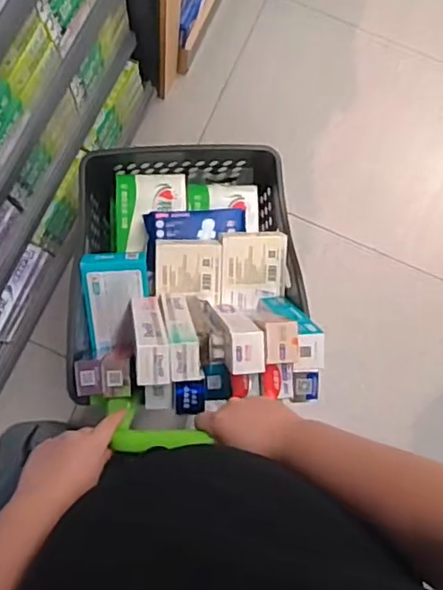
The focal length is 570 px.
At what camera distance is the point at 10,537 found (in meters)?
0.518

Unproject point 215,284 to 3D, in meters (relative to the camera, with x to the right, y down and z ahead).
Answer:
(-0.012, -0.019, 0.979)

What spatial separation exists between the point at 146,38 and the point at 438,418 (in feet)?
3.789

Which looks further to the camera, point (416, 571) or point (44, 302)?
point (44, 302)

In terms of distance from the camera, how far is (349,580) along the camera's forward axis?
504mm

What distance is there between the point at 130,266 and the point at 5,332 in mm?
438

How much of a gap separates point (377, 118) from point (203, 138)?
0.482m

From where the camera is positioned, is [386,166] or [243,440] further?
[386,166]

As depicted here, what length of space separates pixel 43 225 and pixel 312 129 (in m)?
0.775

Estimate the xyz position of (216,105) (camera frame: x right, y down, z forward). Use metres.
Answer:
(-0.015, -0.518, 1.538)

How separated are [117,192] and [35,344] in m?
0.560

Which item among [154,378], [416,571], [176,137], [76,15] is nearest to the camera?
[416,571]

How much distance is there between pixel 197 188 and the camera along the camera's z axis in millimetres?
1090

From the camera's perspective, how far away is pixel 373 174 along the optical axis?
1.561m

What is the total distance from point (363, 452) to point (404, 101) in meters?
1.312

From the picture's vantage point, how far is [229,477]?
59.4 centimetres

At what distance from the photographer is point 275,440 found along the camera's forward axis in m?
0.601

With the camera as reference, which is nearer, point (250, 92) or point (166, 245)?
point (166, 245)

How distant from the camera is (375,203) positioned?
1.567m

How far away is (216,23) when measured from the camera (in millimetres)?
1546

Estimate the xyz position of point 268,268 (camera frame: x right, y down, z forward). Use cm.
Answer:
(7.8, -4.7, 98.4)

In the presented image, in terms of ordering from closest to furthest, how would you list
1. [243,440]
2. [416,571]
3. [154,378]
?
[416,571], [243,440], [154,378]

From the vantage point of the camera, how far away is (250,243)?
3.192 feet
